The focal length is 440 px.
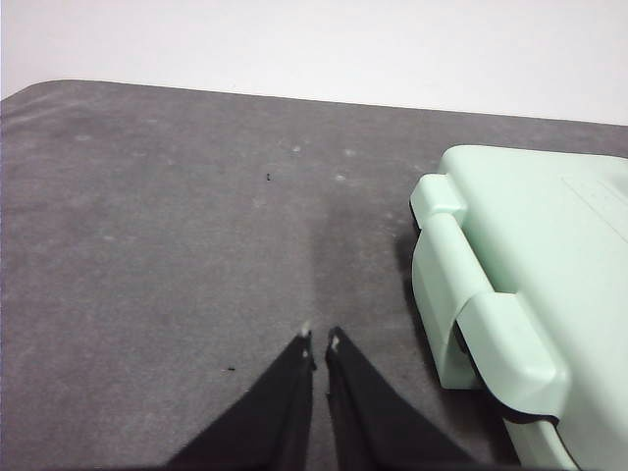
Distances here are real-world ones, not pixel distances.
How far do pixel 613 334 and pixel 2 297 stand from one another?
33.2cm

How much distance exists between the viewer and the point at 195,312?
28.7 cm

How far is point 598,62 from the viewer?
677 mm

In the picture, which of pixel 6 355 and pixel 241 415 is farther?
pixel 6 355

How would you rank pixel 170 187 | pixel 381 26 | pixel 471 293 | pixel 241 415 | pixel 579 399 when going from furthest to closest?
pixel 381 26 > pixel 170 187 > pixel 471 293 > pixel 579 399 > pixel 241 415

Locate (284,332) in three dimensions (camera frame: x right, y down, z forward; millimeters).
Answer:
(-23, 61, 280)

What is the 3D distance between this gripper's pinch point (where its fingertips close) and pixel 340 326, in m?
0.168

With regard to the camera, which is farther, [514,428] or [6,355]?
[6,355]

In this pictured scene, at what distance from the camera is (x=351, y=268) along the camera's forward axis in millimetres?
341

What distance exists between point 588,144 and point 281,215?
48.4 centimetres

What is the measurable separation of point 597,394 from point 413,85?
1.975 feet

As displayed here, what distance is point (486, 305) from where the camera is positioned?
0.664 ft

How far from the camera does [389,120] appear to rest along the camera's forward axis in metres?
0.643

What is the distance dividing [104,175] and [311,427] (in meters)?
0.321

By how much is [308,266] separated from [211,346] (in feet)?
0.333

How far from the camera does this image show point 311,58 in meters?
0.655

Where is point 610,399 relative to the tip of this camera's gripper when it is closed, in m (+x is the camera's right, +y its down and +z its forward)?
(0.100, 0.027, 0.032)

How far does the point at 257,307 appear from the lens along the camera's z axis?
0.296 m

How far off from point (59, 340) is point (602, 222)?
0.317 metres

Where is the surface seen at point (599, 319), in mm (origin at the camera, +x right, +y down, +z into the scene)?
(114, 34, 184)

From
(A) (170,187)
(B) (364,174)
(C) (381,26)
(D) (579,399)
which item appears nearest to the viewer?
(D) (579,399)

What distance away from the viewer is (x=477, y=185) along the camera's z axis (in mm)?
282

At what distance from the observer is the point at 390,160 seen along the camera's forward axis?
0.521 metres

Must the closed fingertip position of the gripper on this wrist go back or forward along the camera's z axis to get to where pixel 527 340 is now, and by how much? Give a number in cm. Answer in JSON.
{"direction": "forward", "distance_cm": 6.0}

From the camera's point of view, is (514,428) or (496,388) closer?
(496,388)

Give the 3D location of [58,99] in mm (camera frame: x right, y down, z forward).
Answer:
(-343, -178, 585)

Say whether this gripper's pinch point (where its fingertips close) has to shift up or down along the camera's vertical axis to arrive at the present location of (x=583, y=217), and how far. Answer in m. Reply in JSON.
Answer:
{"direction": "up", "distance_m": 0.040}
